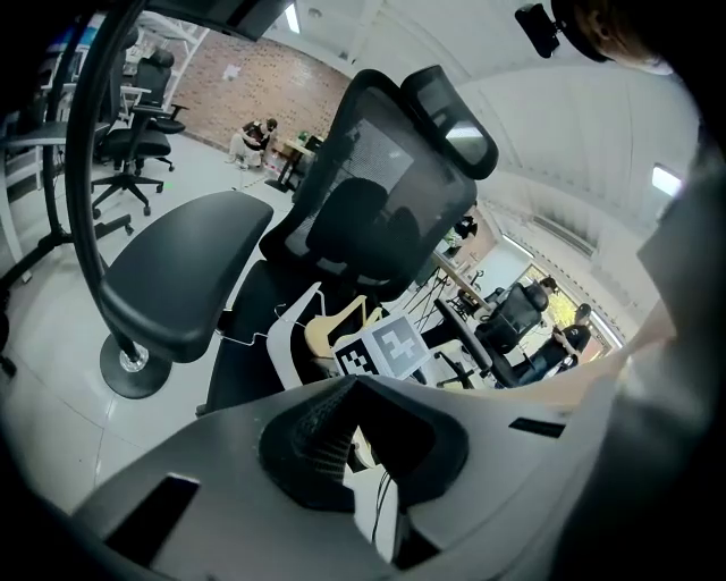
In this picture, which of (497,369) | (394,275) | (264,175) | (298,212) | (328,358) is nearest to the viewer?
(328,358)

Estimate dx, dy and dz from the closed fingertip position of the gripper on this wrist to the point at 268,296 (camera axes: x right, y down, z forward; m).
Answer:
(-0.202, -0.028, 0.229)

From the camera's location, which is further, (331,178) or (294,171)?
(294,171)

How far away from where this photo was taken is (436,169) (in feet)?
1.343

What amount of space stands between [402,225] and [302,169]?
3088mm

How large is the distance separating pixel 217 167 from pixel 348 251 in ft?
9.312

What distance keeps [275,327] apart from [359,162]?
0.401 meters

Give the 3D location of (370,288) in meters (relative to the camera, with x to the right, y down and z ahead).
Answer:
(0.037, 0.013, 0.584)

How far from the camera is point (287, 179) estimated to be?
105.40 inches

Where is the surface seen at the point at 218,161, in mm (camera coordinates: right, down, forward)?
(-2220, -1945, 1878)

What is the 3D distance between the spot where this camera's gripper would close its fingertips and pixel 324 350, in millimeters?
240

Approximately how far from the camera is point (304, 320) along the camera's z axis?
1.169ft

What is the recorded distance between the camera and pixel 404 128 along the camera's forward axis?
33.2 cm

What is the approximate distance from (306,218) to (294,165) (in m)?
3.103

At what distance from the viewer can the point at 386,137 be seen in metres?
0.336

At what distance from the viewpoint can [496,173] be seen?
2.631 metres

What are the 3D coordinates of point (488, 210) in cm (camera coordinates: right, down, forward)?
(383.0, -222.2, 416.4)

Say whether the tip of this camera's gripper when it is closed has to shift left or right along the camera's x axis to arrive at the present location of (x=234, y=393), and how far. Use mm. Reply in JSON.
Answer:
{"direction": "left", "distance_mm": 181}

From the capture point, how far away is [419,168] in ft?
1.304

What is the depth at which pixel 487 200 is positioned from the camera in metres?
4.022

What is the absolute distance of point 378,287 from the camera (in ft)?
1.932

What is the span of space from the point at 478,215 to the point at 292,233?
5.709 metres

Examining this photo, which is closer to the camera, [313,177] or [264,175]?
[313,177]

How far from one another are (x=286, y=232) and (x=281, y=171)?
3.039m

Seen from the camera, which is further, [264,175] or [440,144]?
[264,175]

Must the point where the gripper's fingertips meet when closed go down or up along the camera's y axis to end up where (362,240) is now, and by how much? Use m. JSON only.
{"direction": "up", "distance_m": 0.178}

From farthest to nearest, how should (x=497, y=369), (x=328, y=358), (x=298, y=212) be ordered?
1. (x=497, y=369)
2. (x=298, y=212)
3. (x=328, y=358)
